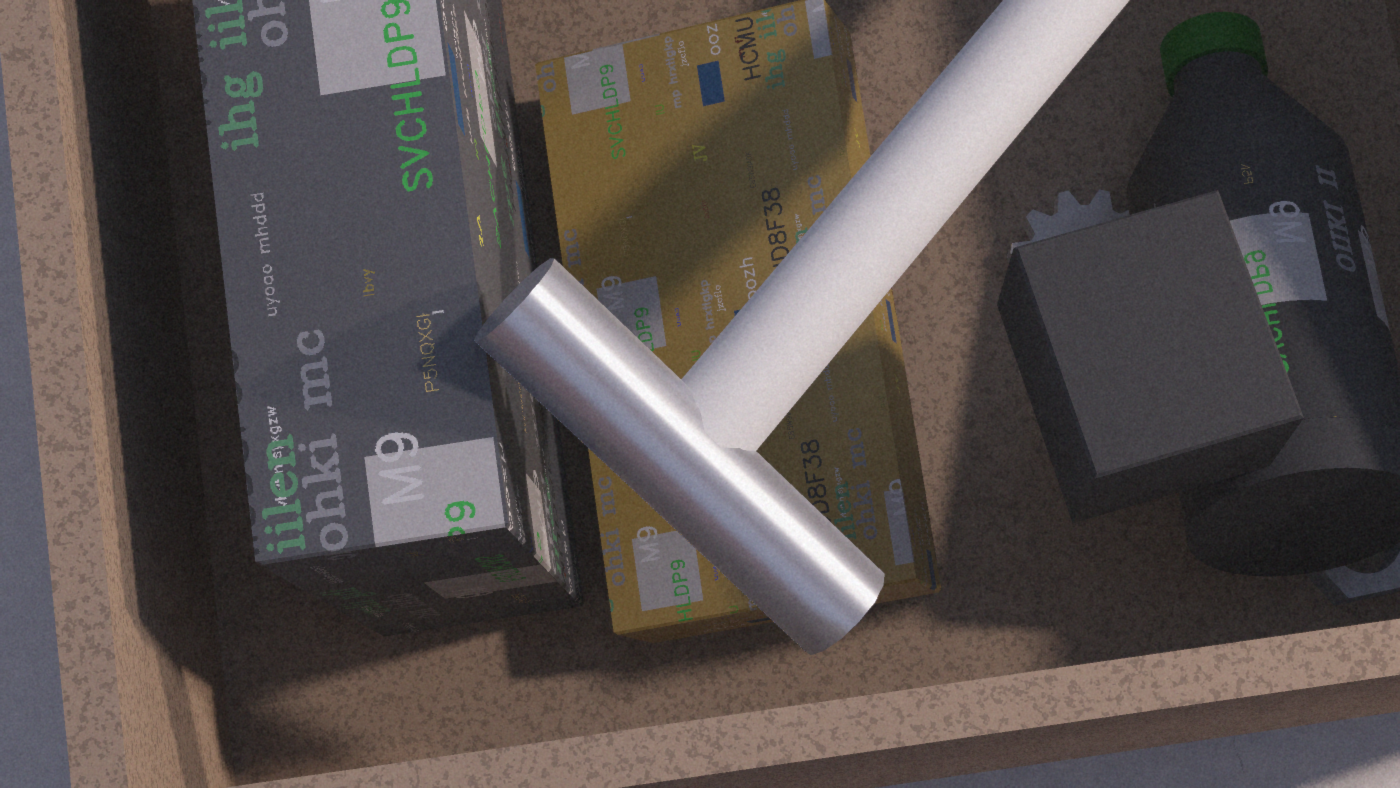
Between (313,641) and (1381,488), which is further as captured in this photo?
(313,641)

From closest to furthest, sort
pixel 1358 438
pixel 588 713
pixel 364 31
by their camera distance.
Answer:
1. pixel 364 31
2. pixel 1358 438
3. pixel 588 713

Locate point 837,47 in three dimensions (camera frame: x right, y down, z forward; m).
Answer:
(0.039, -0.099, 0.771)

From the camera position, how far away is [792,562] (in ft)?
2.069

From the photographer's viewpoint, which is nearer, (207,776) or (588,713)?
(207,776)

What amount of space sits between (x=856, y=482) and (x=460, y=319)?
150 mm

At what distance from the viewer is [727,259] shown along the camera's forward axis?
75.8 cm

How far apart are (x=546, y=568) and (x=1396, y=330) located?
27.9 cm

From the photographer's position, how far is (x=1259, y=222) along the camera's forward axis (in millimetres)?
736

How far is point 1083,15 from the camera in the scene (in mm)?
670

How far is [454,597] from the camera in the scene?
0.725 meters

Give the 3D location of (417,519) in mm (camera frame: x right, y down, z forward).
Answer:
(-66, 29, 625)

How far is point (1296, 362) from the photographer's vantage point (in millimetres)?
714

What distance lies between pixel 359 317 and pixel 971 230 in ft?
0.792

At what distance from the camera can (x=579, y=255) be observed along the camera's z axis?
0.771 metres

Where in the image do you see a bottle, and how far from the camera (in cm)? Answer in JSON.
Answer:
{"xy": [1303, 301], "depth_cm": 72.3}

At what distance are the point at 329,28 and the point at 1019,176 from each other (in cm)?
25.0

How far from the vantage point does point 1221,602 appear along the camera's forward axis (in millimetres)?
790
